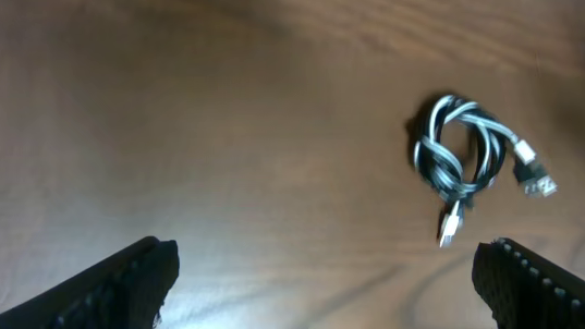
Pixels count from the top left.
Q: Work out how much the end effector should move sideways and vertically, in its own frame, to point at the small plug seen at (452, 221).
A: It's 113 mm right and 141 mm down in the gripper's frame.
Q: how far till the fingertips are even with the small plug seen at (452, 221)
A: Around 182 mm to go.
